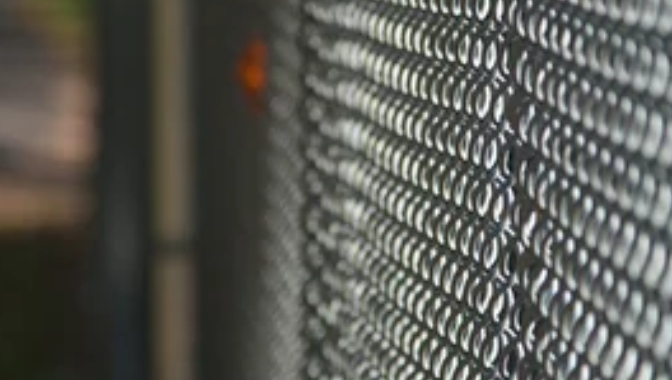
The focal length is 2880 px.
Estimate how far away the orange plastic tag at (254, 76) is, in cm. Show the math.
Endpoints: (255, 38), (255, 106)
Actual size ≈ 7.9 cm
Size in pixels = 106 − 38 = 68 px
Distance from the camera = focal length × actual size ÷ size in pixels = 2880 × 7.9 ÷ 68 = 334.6 cm
